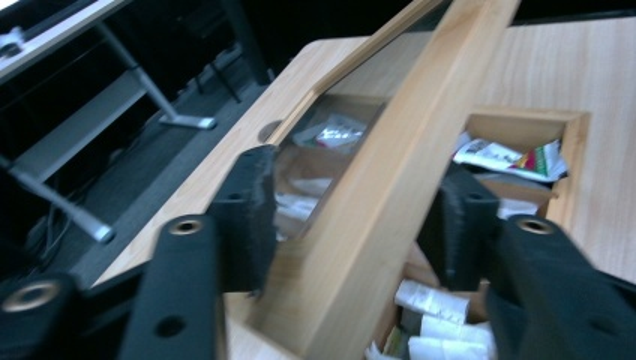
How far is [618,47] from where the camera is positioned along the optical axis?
1.172 feet

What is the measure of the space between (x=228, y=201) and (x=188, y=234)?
1.2cm

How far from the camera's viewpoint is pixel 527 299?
0.058 metres

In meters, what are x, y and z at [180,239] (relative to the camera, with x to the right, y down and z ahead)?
(-0.029, 0.013, 0.070)

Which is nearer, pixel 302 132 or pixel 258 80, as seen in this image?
pixel 302 132

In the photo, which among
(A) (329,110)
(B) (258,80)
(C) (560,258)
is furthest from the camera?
(B) (258,80)

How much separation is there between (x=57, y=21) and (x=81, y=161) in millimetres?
795

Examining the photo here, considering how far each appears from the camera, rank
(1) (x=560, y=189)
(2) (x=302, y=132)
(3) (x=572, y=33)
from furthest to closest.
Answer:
(3) (x=572, y=33) → (2) (x=302, y=132) → (1) (x=560, y=189)

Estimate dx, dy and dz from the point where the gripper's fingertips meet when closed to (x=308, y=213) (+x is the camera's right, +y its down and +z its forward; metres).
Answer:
(-0.018, 0.024, 0.146)

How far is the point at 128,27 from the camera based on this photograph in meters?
1.833

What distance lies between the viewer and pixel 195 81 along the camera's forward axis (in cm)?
230.5

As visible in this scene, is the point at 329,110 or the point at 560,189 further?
the point at 329,110

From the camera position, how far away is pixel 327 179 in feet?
0.947

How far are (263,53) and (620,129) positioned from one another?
1.381 meters

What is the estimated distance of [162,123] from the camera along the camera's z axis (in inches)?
81.78

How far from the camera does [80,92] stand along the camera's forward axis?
168.3 cm

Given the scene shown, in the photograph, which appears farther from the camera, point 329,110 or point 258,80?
point 258,80

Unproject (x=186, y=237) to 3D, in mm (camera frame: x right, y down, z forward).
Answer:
(-28, 12, 70)

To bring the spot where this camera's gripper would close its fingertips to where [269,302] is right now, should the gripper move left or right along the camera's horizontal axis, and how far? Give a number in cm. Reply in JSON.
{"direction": "left", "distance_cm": 2.3}

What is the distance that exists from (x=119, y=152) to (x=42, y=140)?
0.468 meters

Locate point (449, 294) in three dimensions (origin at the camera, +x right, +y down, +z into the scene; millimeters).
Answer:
(78, 68, 193)

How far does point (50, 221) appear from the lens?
165.2cm

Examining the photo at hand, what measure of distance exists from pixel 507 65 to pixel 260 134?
0.334 metres

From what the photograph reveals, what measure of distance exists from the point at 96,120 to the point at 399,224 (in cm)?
205.7

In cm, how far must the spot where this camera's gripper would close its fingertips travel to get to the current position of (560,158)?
17.2

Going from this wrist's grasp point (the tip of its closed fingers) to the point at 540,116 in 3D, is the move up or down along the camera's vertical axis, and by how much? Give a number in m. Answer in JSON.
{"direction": "up", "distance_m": 0.049}

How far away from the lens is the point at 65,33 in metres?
1.254
